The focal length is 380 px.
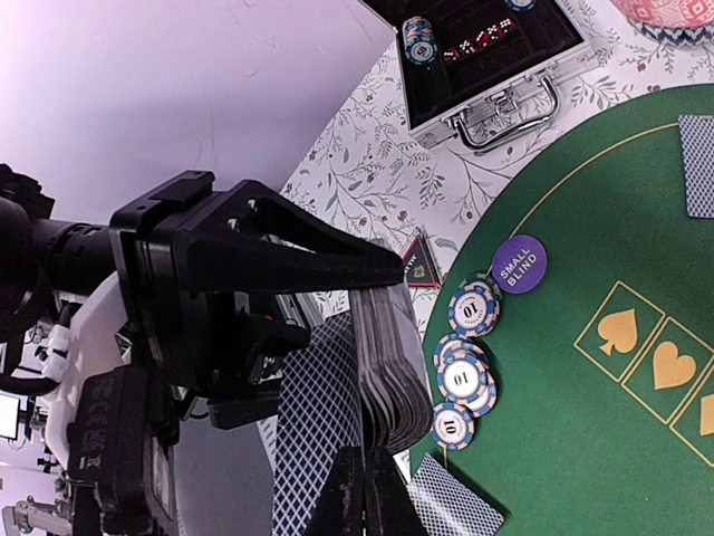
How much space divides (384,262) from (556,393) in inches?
7.12

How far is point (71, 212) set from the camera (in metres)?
0.511

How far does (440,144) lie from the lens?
381 mm

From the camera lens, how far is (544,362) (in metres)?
0.243

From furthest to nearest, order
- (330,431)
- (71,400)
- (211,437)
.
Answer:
(211,437)
(330,431)
(71,400)

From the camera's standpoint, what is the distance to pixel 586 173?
0.257 metres

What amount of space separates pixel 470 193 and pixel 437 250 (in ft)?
0.200

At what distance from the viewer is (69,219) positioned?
1.693ft

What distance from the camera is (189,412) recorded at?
0.514ft

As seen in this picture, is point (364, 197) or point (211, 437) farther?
point (211, 437)

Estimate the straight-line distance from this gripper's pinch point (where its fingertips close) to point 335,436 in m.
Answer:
0.020

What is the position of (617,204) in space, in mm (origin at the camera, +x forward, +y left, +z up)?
(233, -190, 45)

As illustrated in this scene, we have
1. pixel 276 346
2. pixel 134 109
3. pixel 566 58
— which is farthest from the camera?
pixel 134 109

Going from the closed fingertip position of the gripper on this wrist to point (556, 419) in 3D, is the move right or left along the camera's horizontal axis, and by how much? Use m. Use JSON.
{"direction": "right", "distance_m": 0.134}

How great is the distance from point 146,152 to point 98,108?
0.356 feet

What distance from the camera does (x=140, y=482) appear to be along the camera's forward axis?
64 mm

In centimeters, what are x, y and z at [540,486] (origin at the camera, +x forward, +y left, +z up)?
(21.3, -12.6, -15.2)

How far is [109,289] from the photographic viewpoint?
114 millimetres

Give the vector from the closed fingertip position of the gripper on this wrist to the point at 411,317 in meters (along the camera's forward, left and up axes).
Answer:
(0.038, -0.017, 0.034)

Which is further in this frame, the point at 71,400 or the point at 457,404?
the point at 457,404

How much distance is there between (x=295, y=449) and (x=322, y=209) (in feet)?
1.312

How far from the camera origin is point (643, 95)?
230 millimetres

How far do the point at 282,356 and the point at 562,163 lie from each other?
0.258 meters

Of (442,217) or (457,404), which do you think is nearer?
(457,404)

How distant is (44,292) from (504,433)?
29.2cm

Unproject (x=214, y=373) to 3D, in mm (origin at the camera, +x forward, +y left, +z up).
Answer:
(154, 63, -47)

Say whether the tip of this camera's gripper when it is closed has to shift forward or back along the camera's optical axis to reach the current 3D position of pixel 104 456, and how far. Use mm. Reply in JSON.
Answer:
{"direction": "back", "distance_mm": 26}
